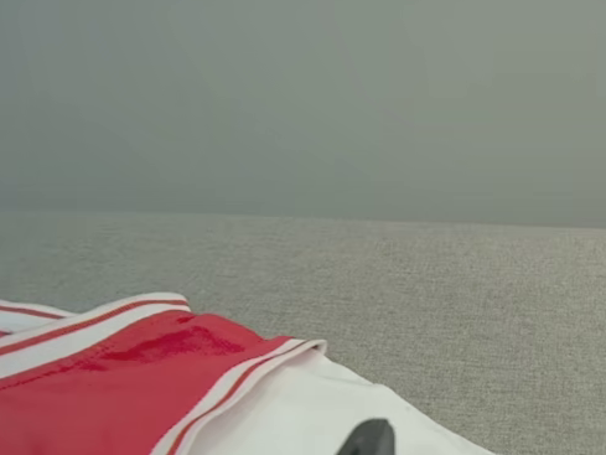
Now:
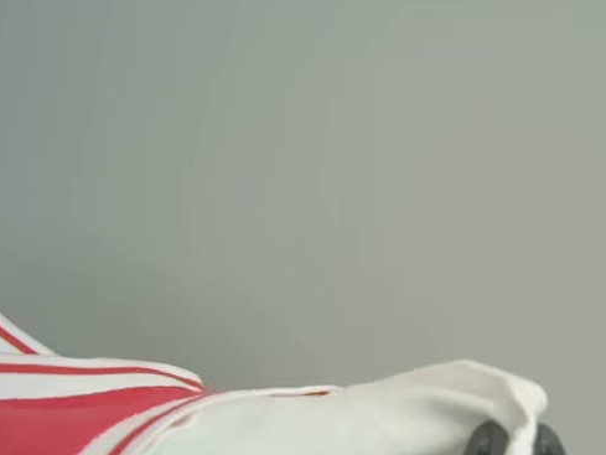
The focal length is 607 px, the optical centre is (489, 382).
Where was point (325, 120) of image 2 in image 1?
out of view
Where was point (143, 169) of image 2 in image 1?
out of view
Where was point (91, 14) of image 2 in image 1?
out of view
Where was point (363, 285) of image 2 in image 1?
out of view
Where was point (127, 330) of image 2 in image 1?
[129, 41]
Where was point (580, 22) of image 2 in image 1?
out of view
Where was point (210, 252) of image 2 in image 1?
out of view
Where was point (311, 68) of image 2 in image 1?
out of view
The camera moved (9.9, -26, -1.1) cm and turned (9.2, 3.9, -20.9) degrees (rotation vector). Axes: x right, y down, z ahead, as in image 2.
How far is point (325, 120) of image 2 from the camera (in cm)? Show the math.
Match in image 1: out of view, so can't triangulate
Depth by eye ≈ 40.5 cm
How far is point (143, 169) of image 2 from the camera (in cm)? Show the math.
Match in image 1: out of view, so can't triangulate
Depth by eye ≈ 46.7 cm
